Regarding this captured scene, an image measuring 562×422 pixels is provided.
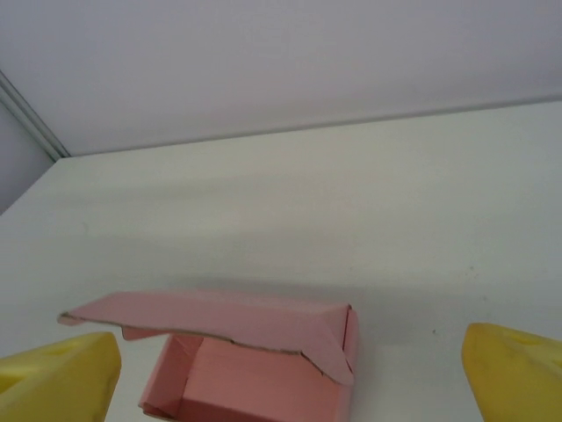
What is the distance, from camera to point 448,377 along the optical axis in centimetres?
25.5

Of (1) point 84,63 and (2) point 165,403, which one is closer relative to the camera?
(2) point 165,403

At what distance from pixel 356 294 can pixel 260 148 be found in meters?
0.303

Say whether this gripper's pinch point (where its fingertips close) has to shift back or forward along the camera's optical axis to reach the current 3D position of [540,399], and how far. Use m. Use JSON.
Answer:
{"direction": "back", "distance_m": 0.027}

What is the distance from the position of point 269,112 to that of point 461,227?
335 mm

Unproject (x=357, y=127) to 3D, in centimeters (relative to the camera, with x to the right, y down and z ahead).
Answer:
(11.3, -12.5, 51.4)

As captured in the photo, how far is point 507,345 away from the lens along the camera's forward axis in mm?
76

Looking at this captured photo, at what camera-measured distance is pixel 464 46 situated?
41.6cm

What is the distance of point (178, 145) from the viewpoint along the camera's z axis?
62.2 centimetres

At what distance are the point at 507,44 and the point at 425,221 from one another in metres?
0.242

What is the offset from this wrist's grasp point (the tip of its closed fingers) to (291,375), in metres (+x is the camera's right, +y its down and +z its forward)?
(0.007, 0.103, 0.192)

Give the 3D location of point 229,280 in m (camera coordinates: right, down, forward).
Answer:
(-0.058, 0.077, 0.374)

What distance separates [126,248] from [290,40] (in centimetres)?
35.3

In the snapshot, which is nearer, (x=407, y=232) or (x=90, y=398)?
(x=90, y=398)

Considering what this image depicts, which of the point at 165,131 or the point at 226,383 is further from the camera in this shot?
the point at 165,131

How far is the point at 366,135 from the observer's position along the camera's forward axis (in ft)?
1.622

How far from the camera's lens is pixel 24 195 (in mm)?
645

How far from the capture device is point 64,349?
81mm

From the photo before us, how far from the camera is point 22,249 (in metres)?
0.519

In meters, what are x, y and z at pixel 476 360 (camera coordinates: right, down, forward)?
(0.050, 0.039, 0.088)

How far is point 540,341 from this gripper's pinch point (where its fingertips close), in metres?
0.061

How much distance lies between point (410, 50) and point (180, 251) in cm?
38.5

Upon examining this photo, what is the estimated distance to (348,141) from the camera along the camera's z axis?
0.497 meters

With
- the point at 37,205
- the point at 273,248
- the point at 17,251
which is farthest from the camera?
the point at 37,205

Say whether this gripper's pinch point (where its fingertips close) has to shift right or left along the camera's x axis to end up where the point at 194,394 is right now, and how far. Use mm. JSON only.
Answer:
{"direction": "left", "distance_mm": 78}

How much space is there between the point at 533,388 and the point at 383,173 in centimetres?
37.9

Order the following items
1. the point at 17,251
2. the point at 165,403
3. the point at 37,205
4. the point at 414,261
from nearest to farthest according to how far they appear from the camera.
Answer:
the point at 165,403 → the point at 414,261 → the point at 17,251 → the point at 37,205
